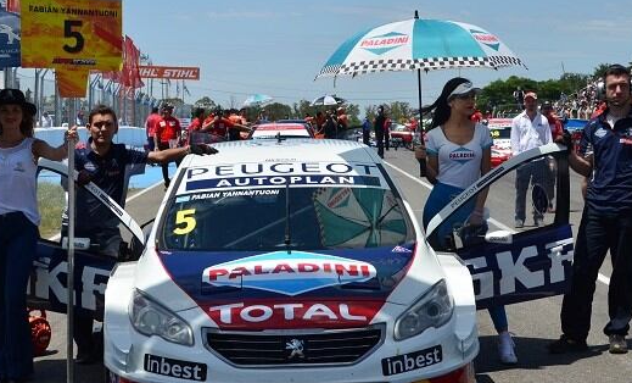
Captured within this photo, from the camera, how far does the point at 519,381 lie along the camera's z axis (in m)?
7.14

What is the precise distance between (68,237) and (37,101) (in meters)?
26.2

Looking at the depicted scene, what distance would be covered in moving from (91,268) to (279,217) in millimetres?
1305

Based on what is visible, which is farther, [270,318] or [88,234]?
[88,234]

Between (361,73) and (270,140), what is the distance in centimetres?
158

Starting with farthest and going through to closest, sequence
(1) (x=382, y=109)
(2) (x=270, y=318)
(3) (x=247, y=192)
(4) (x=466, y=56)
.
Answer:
(1) (x=382, y=109) → (4) (x=466, y=56) → (3) (x=247, y=192) → (2) (x=270, y=318)

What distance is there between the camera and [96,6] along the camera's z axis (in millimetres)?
7702

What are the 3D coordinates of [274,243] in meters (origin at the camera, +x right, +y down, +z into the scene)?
(-0.23, 0.29, 6.68)

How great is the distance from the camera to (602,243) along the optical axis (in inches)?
314

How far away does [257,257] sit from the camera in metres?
6.32

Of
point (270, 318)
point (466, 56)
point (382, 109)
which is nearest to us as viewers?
point (270, 318)

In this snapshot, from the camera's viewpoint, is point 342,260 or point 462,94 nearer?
point 342,260

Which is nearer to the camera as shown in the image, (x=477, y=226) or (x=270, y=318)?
(x=270, y=318)

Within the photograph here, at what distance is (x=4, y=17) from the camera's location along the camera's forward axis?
30.2 ft

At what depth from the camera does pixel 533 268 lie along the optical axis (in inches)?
288

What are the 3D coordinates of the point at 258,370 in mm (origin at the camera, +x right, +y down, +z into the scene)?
(-272, 848, 5639)

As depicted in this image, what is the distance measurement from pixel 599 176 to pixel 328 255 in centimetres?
244

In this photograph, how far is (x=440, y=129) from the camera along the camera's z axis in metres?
8.06

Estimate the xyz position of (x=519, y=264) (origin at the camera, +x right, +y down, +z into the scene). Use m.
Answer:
(1.25, 0.45, 7.30)

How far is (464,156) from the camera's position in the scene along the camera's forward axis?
7921 millimetres

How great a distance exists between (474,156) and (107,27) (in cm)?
256

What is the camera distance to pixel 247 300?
5845 millimetres

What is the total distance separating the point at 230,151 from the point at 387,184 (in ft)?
3.82
